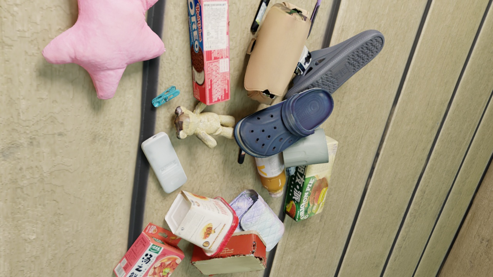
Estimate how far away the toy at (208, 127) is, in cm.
72.3
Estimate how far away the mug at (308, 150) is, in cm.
85.9
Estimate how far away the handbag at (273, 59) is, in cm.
70.4
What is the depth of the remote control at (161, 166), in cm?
71.5
